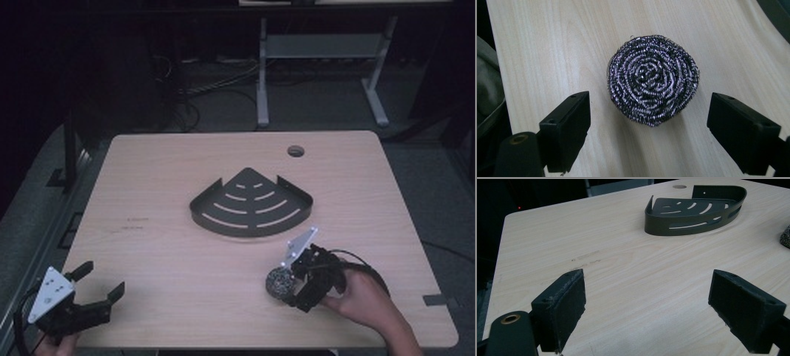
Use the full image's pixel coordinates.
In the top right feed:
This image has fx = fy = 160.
From the image, the width of the round steel wool scrubber at x=653, y=80 is estimated at 2 inches.
The round steel wool scrubber at x=653, y=80 is at a depth of 4 inches.
